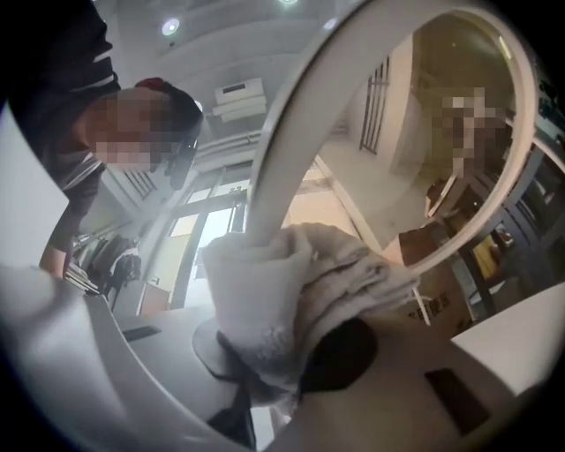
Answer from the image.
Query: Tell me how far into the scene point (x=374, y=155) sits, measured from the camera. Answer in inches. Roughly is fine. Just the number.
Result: 103
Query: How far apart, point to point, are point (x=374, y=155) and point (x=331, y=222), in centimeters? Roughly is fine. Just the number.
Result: 225
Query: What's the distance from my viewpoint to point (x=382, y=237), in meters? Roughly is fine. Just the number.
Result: 1.34
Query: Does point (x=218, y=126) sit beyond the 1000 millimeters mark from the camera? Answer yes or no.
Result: yes
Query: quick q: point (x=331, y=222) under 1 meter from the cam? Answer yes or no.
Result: no
